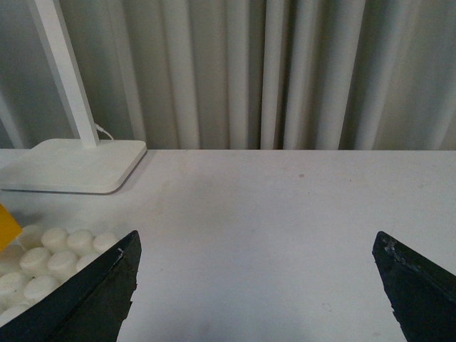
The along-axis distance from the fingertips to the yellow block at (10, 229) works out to 4.8 in.
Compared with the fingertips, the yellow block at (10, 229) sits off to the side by 8.2 in to the left.
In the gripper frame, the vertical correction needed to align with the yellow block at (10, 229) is 4.1 in down.
